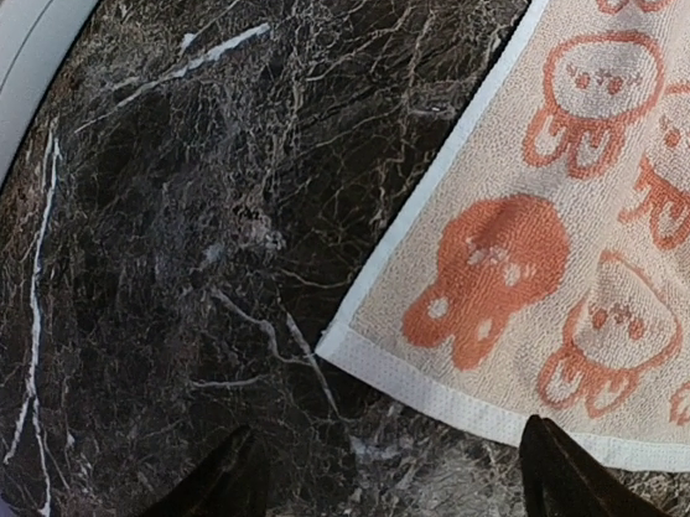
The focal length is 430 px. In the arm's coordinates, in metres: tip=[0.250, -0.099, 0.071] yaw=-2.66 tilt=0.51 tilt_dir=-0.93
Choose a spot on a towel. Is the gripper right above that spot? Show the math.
Towel: pixel (582, 269)
Going straight down, the gripper lands at: (409, 378)
Error right in the picture ≈ 0.066 m
Error up in the picture ≈ 0.039 m
Picture right, in the arm's axes = (cos(yaw), sin(yaw)) = (cos(-2.66), sin(-2.66)) = (-0.886, -0.463)
Picture up, in the arm's axes = (-sin(yaw), cos(yaw)) = (0.463, -0.886)
Move = error right × picture right + error up × picture up = 0.066 × (-0.886, -0.463) + 0.039 × (0.463, -0.886) = (-0.040, -0.065) m
New position = tip + move = (0.250, -0.099) + (-0.040, -0.065) = (0.210, -0.164) m
Distance to move = √((-0.040)² + (-0.065)²) = 0.076 m
Lined up (within 0.02 m)? 0.076 ≥ 0.02, so no
